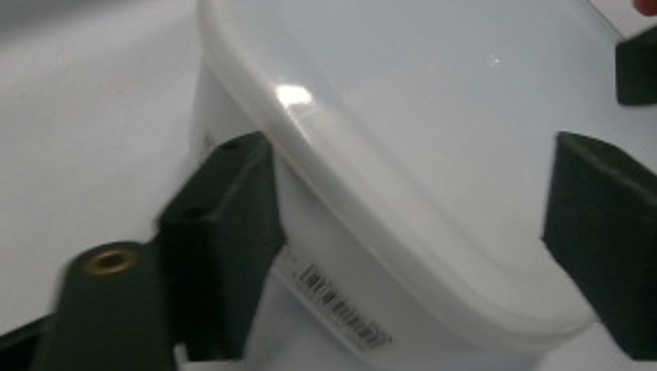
**Question:** Say the depth of the point at column 150, row 114.
**Answer:** 6.6 in.

**Question:** Which is farther out, the point at column 427, row 275 or the point at column 644, row 270?
**Answer:** The point at column 427, row 275.

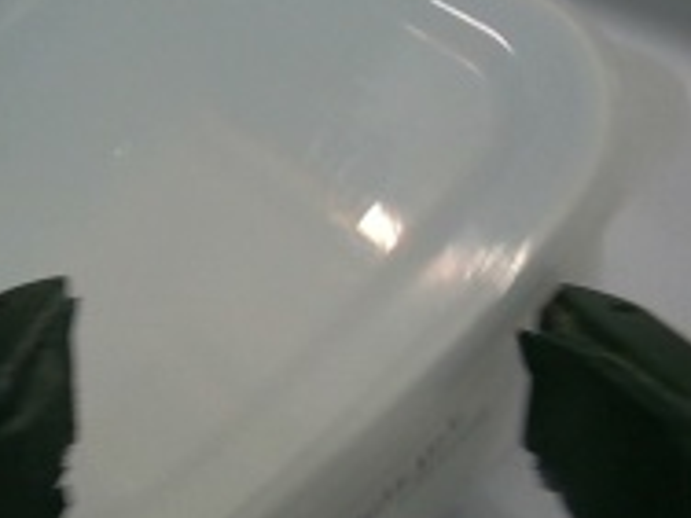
**Question:** Say the depth of the point at column 600, row 343.
**Answer:** 3.4 in.

**Question:** Which is farther out, the point at column 549, row 354 or the point at column 475, row 453?
**Answer:** The point at column 475, row 453.

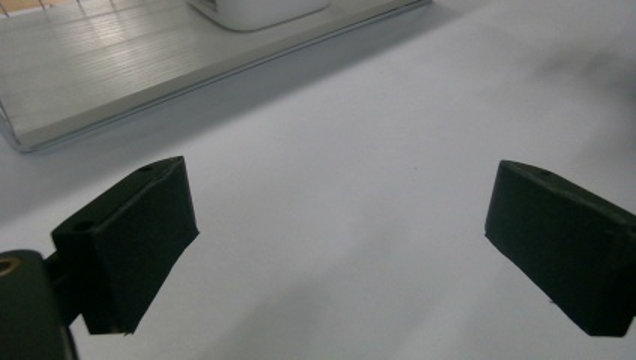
**Question:** Say the depth of the point at column 228, row 299.
**Answer:** 5.5 in.

**Question:** Which is farther out, the point at column 440, row 344 or the point at column 458, row 209?
**Answer:** The point at column 458, row 209.

